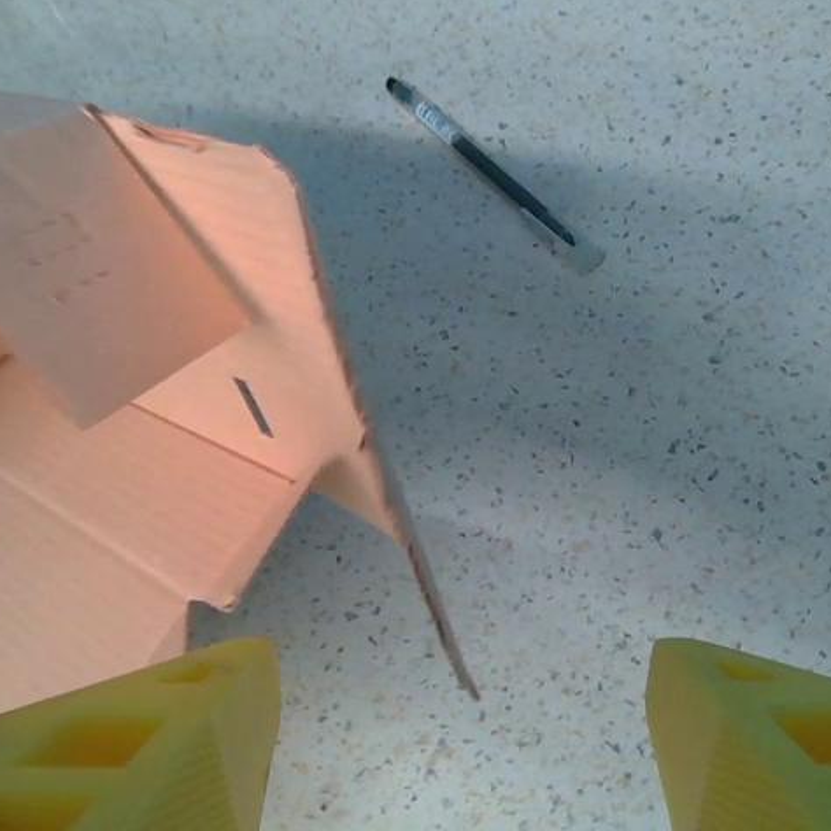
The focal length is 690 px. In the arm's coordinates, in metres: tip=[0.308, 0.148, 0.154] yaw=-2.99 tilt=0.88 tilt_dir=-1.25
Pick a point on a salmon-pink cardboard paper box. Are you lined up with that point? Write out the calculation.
Salmon-pink cardboard paper box: pixel (116, 344)
Going straight down, the gripper lands at: (548, 692)
Offset right in the image ≈ -0.052 m
Offset up in the image ≈ 0.048 m
Image right, in the arm's axes = (cos(yaw), sin(yaw)) = (cos(-2.99), sin(-2.99)) = (-0.989, -0.151)
Image up, in the arm's axes = (-sin(yaw), cos(yaw)) = (0.151, -0.989)
Move = offset right × image right + offset up × image up = -0.052 × (-0.989, -0.151) + 0.048 × (0.151, -0.989) = (0.059, -0.040) m
New position = tip + move = (0.308, 0.148) + (0.059, -0.040) = (0.367, 0.108) m
Length of the move = √(0.059² + (-0.040)²) = 0.071 m
Lined up (within 0.02 m)? 0.071 ≥ 0.02, so no
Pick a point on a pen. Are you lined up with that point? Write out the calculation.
Pen: pixel (567, 242)
Going straight down, the gripper lands at: (548, 692)
Offset right in the image ≈ 0.018 m
Offset up in the image ≈ 0.166 m
Image right, in the arm's axes = (cos(yaw), sin(yaw)) = (cos(-2.99), sin(-2.99)) = (-0.989, -0.151)
Image up, in the arm's axes = (-sin(yaw), cos(yaw)) = (0.151, -0.989)
Move = offset right × image right + offset up × image up = 0.018 × (-0.989, -0.151) + 0.166 × (0.151, -0.989) = (0.007, -0.167) m
New position = tip + move = (0.308, 0.148) + (0.007, -0.167) = (0.315, -0.019) m
Length of the move = √(0.007² + (-0.167)²) = 0.167 m
Lined up (within 0.02 m)? 0.167 ≥ 0.02, so no
